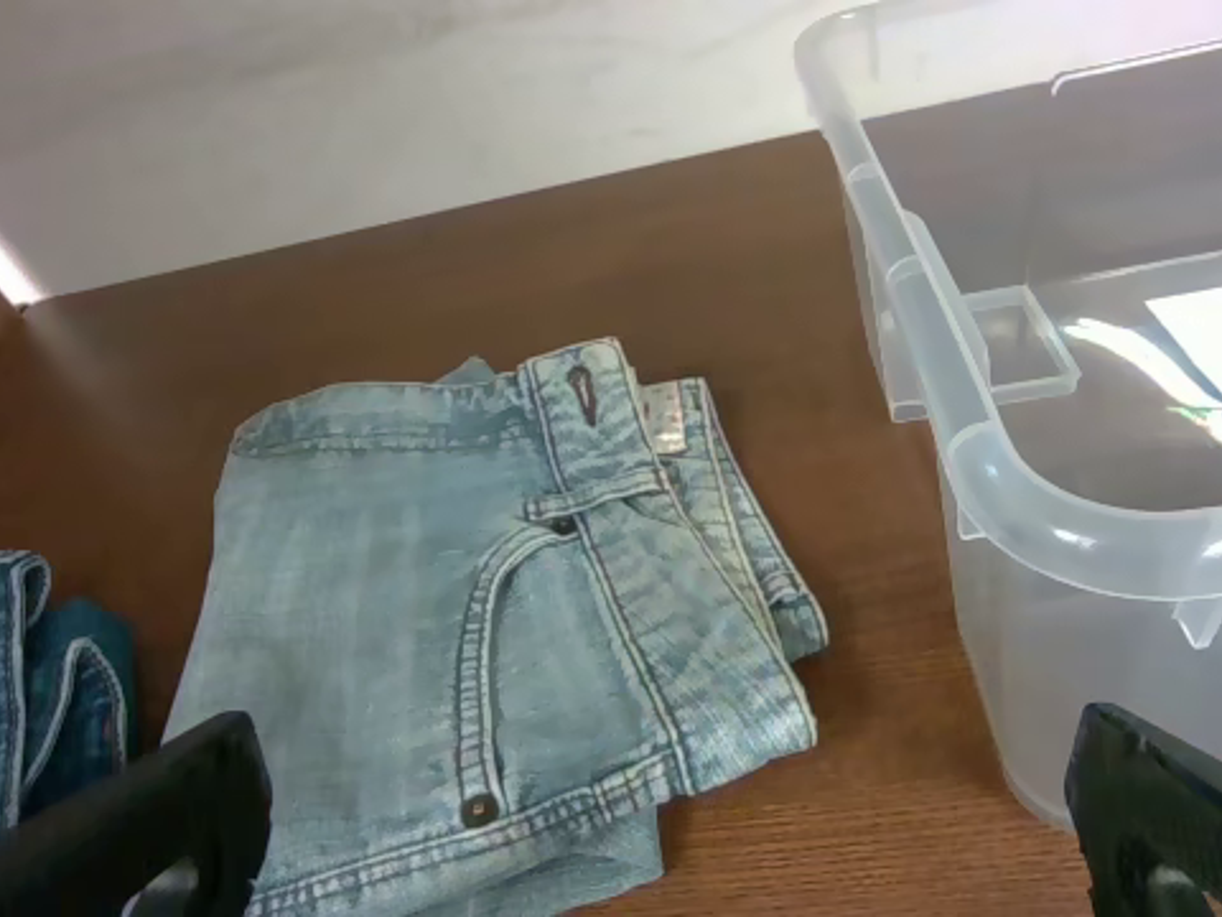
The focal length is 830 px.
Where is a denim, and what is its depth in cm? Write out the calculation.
Location: (487, 640)
Edges: (180, 694), (800, 588)
Apparent span = √((800 − 180)² + (694 − 588)²) = 629 px
Physical span ≈ 20.3 cm
Depth = focal length × physical span / apparent span = 830 × 20.3 / 629 = 26.8 cm
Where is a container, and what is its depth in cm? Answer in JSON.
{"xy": [1167, 189], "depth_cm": 34.6}
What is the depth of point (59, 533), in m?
0.42
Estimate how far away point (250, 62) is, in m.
0.55
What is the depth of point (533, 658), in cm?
26.0
